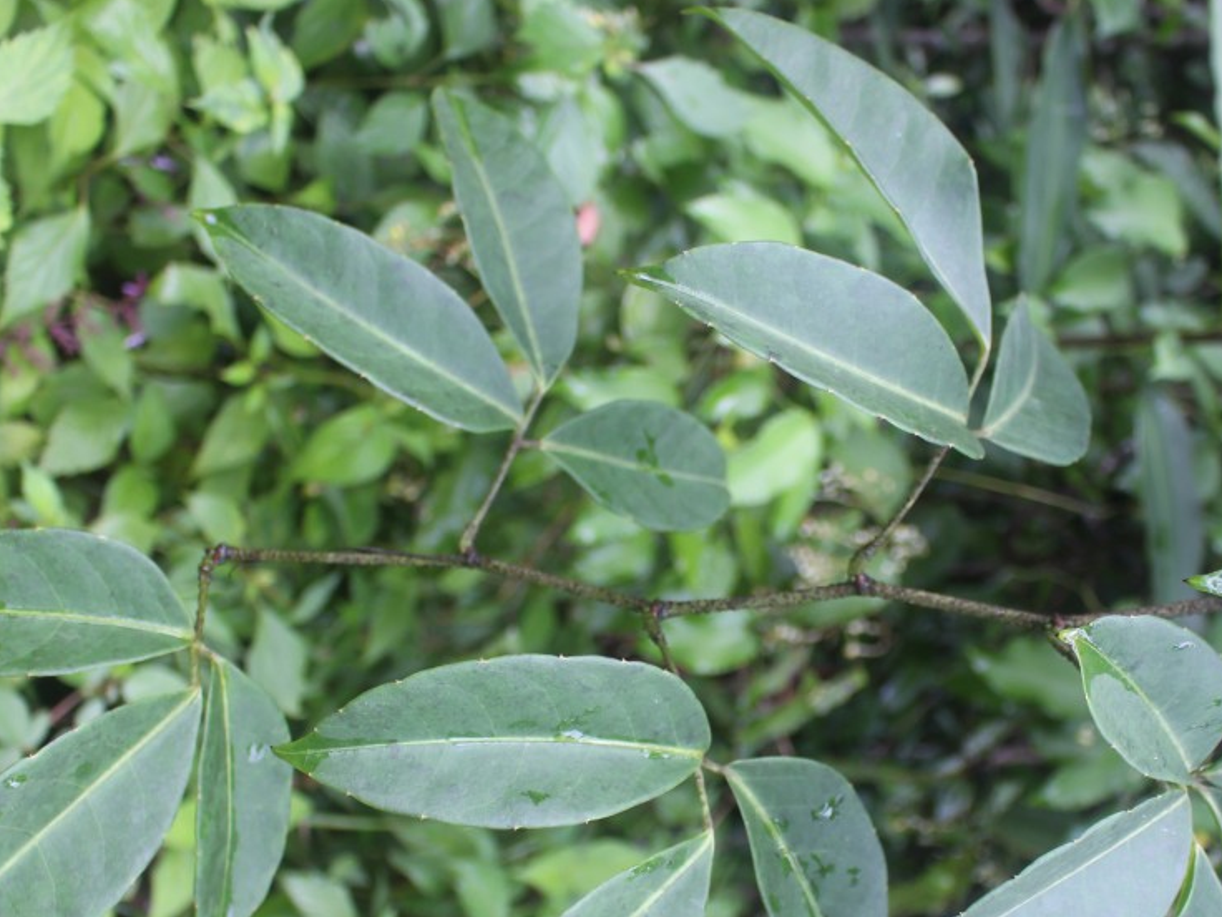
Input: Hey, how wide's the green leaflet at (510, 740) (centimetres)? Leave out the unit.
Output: 2.9
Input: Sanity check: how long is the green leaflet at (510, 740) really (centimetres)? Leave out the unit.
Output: 7.3
